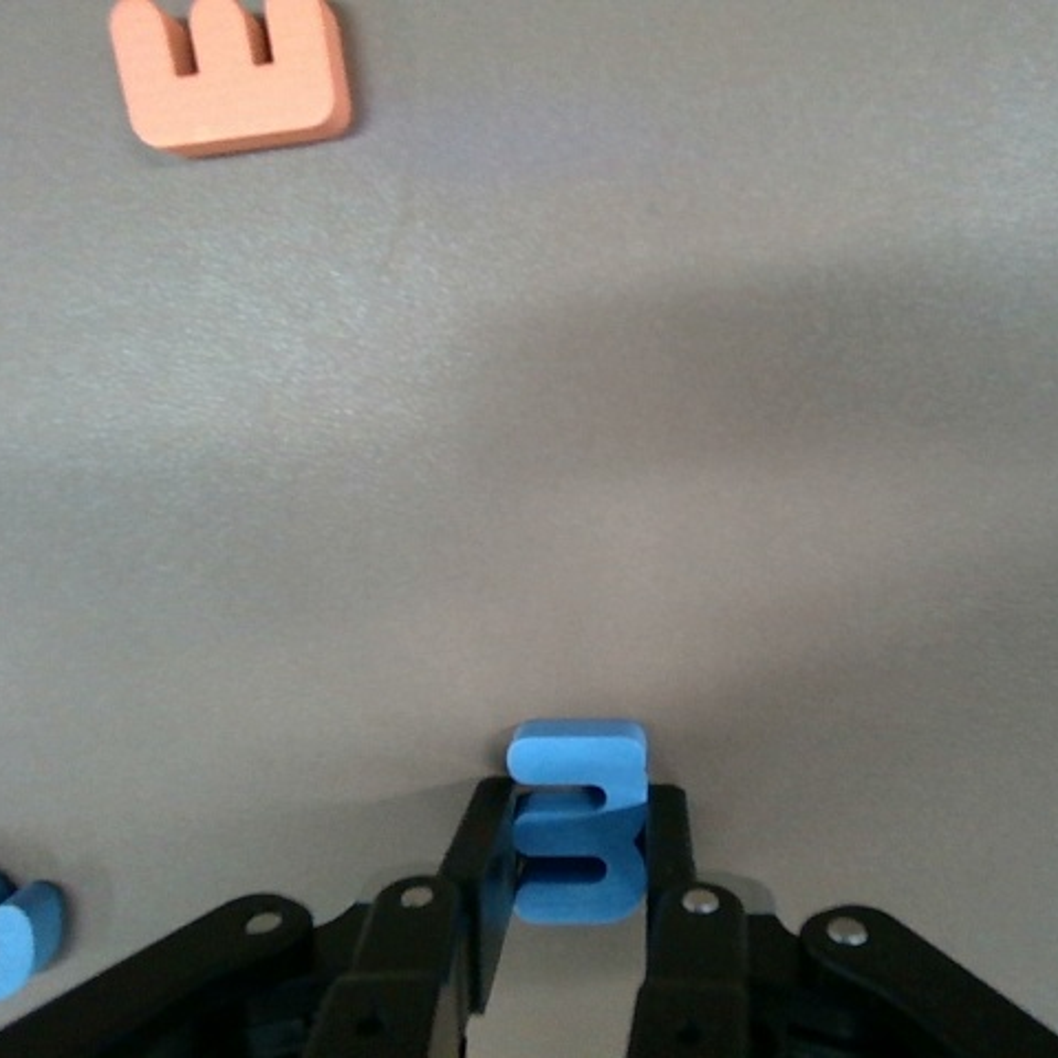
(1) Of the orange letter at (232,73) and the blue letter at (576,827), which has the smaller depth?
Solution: The orange letter.
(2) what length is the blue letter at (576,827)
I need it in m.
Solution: 0.036 m.
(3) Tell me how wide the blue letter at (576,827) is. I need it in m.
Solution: 0.023 m.
